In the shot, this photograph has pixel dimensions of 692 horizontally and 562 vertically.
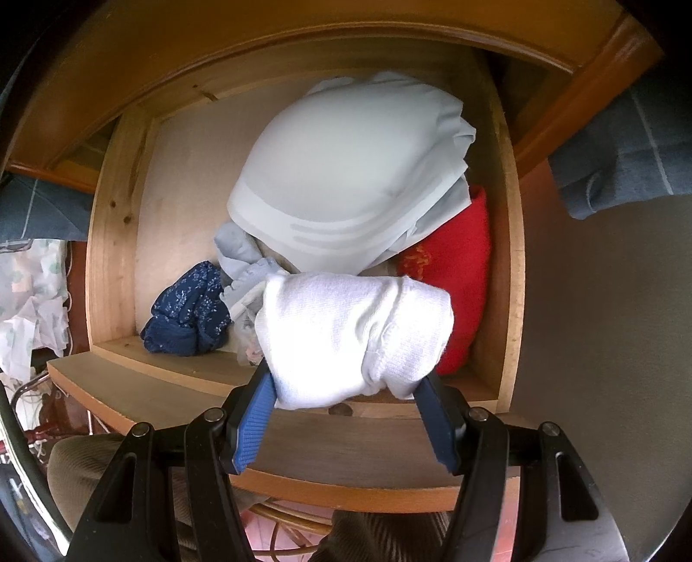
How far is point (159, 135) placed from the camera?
0.210 metres

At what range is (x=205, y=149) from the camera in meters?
0.202

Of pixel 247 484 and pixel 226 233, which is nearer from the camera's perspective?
pixel 247 484

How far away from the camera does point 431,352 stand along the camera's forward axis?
8.5 centimetres

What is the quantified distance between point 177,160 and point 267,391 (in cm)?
25.1

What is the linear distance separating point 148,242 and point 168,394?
15.9 cm

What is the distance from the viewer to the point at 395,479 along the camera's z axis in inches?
3.71

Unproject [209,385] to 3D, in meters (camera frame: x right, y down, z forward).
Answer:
(-0.093, 0.064, 0.158)

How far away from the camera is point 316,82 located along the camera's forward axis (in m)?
0.184

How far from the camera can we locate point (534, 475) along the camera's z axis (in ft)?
0.155

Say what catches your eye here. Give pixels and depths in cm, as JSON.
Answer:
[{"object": "white rolled garment", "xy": [352, 339], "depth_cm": 8.9}]

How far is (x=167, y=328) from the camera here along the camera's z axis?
17.8 centimetres

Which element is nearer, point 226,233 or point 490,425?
point 490,425

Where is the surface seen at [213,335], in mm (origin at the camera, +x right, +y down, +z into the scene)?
(-104, 34, 191)

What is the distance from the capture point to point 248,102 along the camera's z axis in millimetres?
194

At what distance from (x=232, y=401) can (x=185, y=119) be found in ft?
0.951

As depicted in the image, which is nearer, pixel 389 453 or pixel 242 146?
pixel 389 453

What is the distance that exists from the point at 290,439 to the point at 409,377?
79 mm
